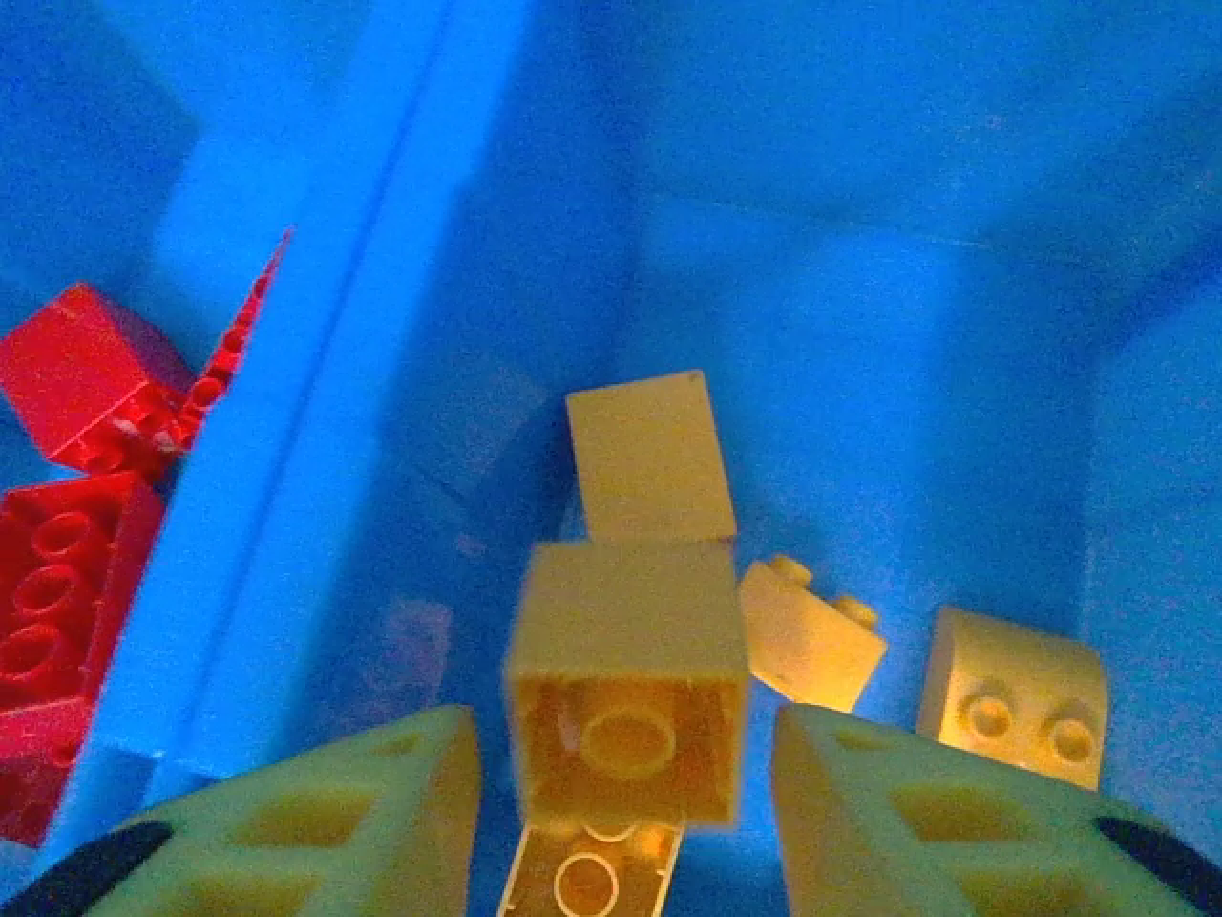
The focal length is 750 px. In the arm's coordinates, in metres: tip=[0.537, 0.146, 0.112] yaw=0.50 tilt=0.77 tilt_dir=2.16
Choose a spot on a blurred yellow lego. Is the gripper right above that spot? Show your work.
Blurred yellow lego: pixel (627, 681)
Spot straight below the gripper: (625, 743)
Gap right in the image ≈ 0.001 m
Gap up in the image ≈ 0.008 m
Image right, in the arm's axes = (cos(yaw), sin(yaw)) = (cos(0.50), sin(0.50)) = (0.878, 0.479)
Image up, in the arm's axes = (-sin(yaw), cos(yaw)) = (-0.479, 0.878)
Move = gap right * image right + gap up * image up = 0.001 * (0.878, 0.479) + 0.008 * (-0.479, 0.878) = (-0.003, 0.008) m
Goal = tip + move = (0.537, 0.146) + (-0.003, 0.008) = (0.534, 0.154) m
Length of the move = sqrt((-0.003)^2 + 0.008^2) = 0.009 m
Lined up (within 0.02 m)? 0.009 < 0.02, so yes
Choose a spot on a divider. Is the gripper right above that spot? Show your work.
Divider: pixel (325, 478)
Spot straight below the gripper: (625, 743)
Gap right in the image ≈ -0.034 m
Gap up in the image ≈ 0.030 m
Image right, in the arm's axes = (cos(yaw), sin(yaw)) = (cos(0.50), sin(0.50)) = (0.878, 0.479)
Image up, in the arm's axes = (-sin(yaw), cos(yaw)) = (-0.479, 0.878)
Move = gap right * image right + gap up * image up = -0.034 * (0.878, 0.479) + 0.030 * (-0.479, 0.878) = (-0.044, 0.010) m
Goal = tip + move = (0.537, 0.146) + (-0.044, 0.010) = (0.493, 0.156) m
Length of the move = sqrt((-0.044)^2 + 0.010^2) = 0.045 m
Lined up (within 0.02 m)? 0.045 >= 0.02, so no
